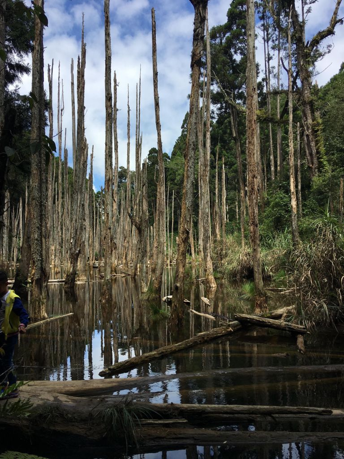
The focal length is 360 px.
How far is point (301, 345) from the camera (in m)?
6.26
